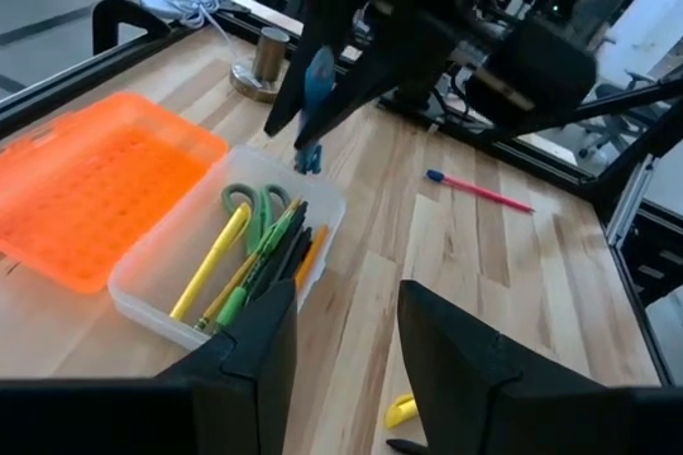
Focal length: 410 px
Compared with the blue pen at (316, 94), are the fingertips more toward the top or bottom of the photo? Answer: Bottom.
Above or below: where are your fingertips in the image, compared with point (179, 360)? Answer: Above.
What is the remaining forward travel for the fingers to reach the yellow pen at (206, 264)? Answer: 21 centimeters.
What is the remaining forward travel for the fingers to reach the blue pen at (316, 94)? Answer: 11 centimeters.
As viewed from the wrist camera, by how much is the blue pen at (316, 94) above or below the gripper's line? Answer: Up 5 centimeters.
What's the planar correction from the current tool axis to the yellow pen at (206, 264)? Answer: Left 10 centimeters and down 9 centimeters.
